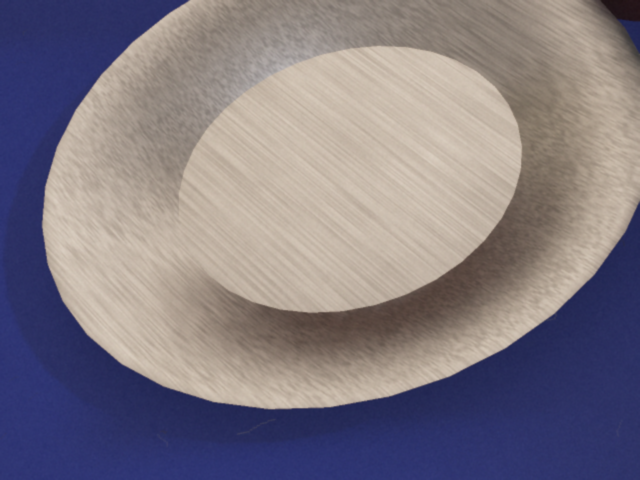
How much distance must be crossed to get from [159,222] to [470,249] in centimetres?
11.6

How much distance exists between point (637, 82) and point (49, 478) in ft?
0.790

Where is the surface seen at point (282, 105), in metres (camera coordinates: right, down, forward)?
(-0.014, -0.051, 0.602)

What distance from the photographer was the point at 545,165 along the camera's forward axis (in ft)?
1.794

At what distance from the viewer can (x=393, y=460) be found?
49.5 cm

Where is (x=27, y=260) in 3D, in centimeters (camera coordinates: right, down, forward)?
(-10.9, 0.8, 58.7)

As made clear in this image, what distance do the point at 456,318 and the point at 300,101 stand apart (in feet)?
0.430

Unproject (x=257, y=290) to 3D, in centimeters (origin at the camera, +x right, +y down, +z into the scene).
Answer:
(-2.2, 1.7, 54.6)

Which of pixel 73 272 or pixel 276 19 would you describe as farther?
pixel 276 19

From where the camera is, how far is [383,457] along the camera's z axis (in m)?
0.496

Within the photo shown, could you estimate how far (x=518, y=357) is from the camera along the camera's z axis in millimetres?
508

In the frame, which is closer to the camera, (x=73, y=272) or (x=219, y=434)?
(x=219, y=434)

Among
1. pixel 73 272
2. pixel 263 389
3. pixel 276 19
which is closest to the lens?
pixel 263 389

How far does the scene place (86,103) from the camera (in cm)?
60.8

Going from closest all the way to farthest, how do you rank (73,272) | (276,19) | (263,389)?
(263,389), (73,272), (276,19)

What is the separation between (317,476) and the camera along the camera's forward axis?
49.8cm

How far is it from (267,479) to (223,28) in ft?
0.663

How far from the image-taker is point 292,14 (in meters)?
0.623

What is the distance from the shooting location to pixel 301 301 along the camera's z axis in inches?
21.21

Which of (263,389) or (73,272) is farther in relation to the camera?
(73,272)

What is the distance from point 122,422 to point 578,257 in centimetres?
16.0

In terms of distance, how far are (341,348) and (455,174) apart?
0.085 meters

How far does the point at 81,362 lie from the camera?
55.0 cm
